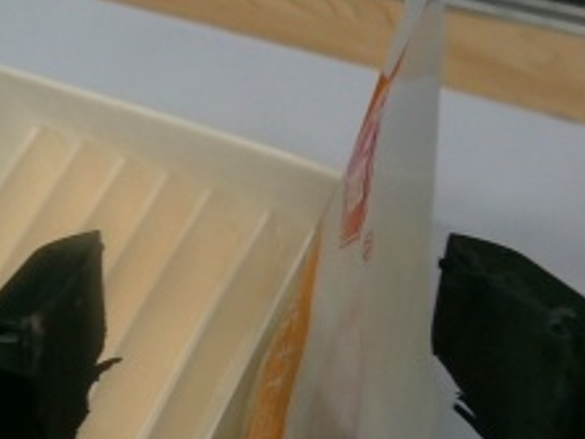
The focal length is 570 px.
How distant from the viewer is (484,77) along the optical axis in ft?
1.219

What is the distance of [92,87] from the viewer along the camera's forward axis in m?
0.371

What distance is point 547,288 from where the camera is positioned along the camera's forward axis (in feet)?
0.280

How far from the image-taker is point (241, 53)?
1.221 feet

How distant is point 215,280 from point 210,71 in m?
0.171

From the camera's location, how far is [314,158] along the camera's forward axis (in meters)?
0.330

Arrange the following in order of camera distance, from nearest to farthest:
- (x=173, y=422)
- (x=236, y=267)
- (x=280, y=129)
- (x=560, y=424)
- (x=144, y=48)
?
(x=560, y=424) < (x=173, y=422) < (x=236, y=267) < (x=280, y=129) < (x=144, y=48)

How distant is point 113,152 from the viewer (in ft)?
0.880

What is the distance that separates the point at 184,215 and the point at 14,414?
0.192m

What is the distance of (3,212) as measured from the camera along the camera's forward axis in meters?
0.265

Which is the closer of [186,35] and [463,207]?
[463,207]

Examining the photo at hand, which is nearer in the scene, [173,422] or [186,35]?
[173,422]

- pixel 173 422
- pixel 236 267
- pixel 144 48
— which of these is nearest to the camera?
pixel 173 422

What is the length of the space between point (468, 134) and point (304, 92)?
0.317ft

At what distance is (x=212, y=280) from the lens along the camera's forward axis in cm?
25.0

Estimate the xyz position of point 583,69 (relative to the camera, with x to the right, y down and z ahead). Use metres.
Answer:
(0.170, -0.088, 0.368)

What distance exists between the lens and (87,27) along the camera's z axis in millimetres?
399

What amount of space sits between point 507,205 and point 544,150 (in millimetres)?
39

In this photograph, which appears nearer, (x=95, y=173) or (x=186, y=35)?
(x=95, y=173)

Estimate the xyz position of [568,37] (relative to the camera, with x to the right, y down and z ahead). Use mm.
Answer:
(166, -111, 380)

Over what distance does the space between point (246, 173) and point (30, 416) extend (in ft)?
0.580

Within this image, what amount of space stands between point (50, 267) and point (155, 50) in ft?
1.069

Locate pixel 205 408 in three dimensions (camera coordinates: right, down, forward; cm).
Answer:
(-3.7, 8.0, 23.2)
